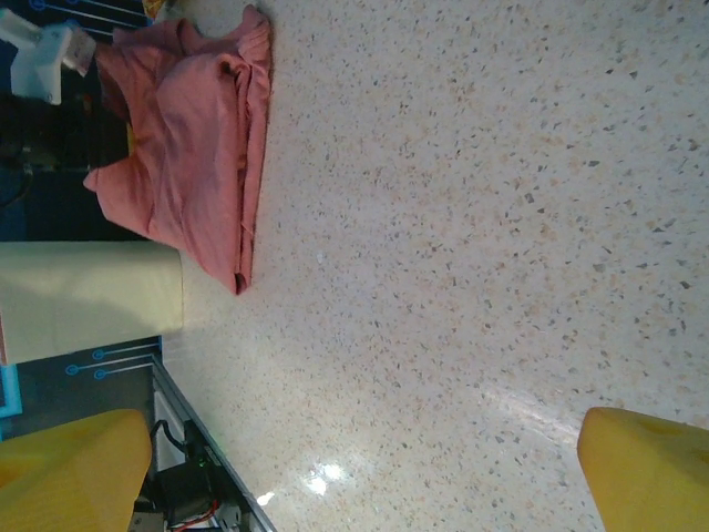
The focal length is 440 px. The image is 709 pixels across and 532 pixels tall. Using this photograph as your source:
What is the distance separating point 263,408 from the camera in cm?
41.5

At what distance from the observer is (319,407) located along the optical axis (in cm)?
33.2

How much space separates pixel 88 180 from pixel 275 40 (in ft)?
0.906

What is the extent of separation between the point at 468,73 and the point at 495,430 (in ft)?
0.551

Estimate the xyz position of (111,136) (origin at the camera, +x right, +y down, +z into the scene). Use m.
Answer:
(-0.234, -0.128, 0.412)

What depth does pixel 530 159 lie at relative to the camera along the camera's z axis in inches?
7.06

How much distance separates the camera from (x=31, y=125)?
0.355 meters

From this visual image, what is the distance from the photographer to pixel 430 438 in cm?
24.1

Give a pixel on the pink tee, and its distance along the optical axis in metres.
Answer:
(189, 155), 0.429 metres

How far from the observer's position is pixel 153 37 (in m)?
0.482

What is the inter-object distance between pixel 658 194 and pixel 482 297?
8.3cm

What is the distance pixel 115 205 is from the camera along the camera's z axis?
0.478 meters

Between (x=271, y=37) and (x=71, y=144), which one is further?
(x=71, y=144)

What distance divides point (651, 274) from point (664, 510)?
0.102m

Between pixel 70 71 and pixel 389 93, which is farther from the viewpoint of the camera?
pixel 70 71

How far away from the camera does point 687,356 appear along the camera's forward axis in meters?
0.142

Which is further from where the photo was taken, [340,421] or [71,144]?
[71,144]

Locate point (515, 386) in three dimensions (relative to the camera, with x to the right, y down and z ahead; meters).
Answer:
(0.072, 0.052, 0.194)
